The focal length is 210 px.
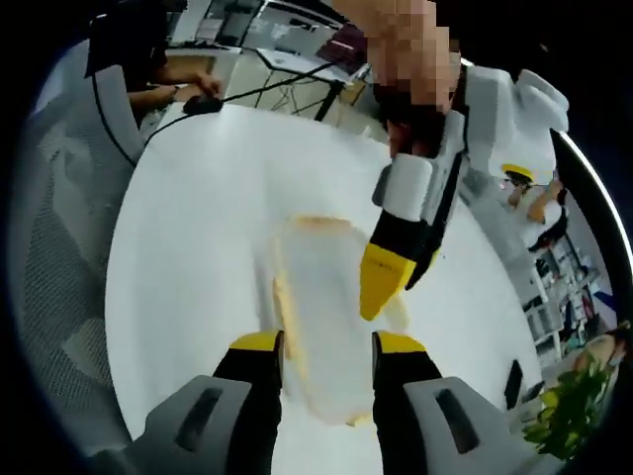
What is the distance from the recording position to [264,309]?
0.648 feet

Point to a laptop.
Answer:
(346, 47)

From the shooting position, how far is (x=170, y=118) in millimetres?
300

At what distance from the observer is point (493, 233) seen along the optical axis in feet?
2.57

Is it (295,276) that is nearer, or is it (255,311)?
(255,311)

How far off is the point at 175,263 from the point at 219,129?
304 mm

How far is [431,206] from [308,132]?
48.6 cm

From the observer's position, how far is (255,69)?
153.2 centimetres

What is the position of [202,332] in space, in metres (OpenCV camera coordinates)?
(-0.113, 0.083, 0.155)

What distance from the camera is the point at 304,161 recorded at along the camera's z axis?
0.39 m

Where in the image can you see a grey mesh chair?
[69,198]

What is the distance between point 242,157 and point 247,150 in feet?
0.09

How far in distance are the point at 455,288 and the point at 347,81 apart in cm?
62.4

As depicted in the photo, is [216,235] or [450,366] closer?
[216,235]

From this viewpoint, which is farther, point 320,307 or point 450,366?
point 450,366

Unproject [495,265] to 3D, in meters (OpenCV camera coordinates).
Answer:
(0.668, 0.098, 0.625)

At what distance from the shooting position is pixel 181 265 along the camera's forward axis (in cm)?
17.9

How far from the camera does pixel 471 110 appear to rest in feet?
0.24

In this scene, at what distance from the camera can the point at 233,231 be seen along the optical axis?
233 mm
